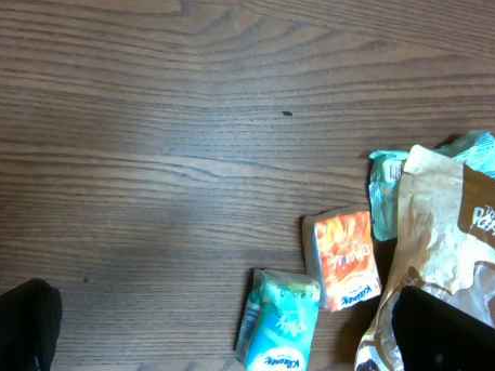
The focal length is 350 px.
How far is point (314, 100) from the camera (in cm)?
30.0
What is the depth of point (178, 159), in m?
0.273
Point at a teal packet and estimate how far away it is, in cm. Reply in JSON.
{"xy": [282, 309], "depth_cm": 25.8}
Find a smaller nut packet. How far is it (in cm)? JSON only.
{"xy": [337, 240], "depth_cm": 27.7}
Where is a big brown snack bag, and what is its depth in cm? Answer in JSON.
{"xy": [484, 241], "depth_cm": 25.7}
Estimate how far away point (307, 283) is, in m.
0.268
